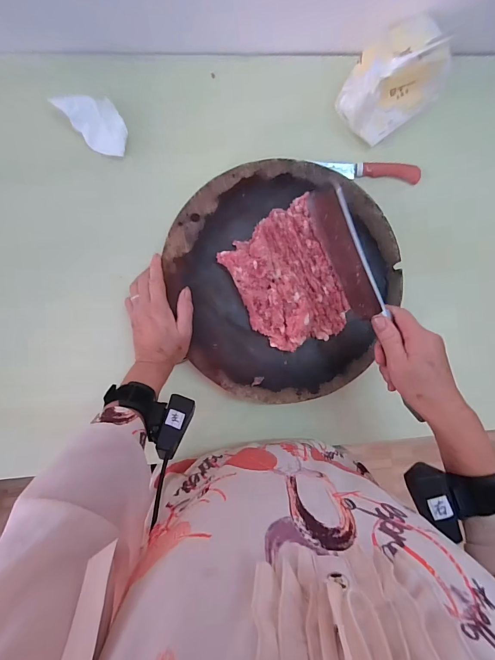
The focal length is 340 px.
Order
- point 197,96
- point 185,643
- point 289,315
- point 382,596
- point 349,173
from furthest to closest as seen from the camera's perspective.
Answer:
1. point 197,96
2. point 349,173
3. point 289,315
4. point 382,596
5. point 185,643

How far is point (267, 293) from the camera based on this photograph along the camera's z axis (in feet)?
1.441

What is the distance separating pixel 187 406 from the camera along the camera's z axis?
16.20 inches

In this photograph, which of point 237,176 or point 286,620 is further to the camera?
point 237,176

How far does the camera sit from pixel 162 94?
1.808ft

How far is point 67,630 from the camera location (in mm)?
194

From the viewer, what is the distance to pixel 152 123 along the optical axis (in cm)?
55.7

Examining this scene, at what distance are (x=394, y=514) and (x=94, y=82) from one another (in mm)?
656

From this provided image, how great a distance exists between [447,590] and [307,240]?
379 millimetres

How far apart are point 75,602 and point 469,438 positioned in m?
0.336

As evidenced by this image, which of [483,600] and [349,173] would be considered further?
[349,173]

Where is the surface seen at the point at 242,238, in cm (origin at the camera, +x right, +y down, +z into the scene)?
(-0.6, -12.7, 46.4)

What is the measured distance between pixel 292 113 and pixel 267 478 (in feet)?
1.950

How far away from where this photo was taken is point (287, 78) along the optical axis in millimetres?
581

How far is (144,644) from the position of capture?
0.169 metres

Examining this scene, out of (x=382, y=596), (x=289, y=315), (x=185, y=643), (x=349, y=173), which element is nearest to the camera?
(x=185, y=643)

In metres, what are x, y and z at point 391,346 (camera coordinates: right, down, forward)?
(0.149, 0.018, 0.348)

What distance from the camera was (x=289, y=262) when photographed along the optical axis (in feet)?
1.486

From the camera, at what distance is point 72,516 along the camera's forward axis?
0.255 m

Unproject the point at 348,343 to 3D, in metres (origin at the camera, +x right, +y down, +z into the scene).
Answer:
(0.141, 0.020, 0.471)

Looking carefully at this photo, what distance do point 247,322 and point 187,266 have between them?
0.363 feet

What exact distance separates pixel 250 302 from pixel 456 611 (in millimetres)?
336

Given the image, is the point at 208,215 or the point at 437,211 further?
the point at 437,211
